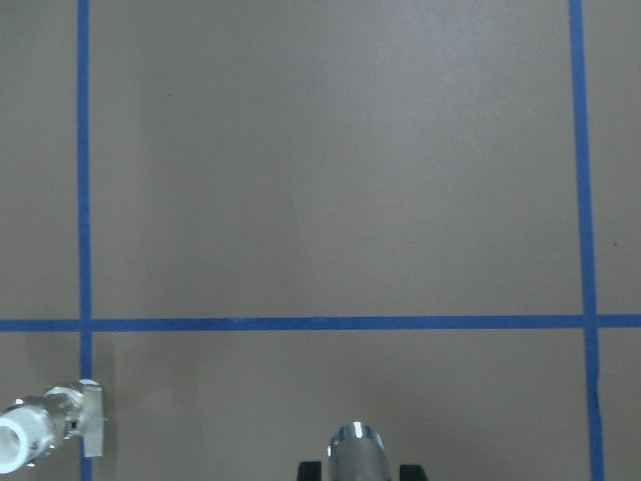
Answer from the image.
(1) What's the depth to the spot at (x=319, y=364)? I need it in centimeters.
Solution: 35.9 cm.
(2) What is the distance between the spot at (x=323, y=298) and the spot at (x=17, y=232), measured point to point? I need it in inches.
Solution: 10.3 in.
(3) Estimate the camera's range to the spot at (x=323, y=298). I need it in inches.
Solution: 14.2 in.
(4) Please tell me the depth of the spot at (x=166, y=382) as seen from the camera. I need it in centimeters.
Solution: 36.7 cm.
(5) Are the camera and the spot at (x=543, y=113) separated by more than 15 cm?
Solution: Yes.
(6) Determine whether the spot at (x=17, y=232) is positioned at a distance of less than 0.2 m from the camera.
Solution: No.
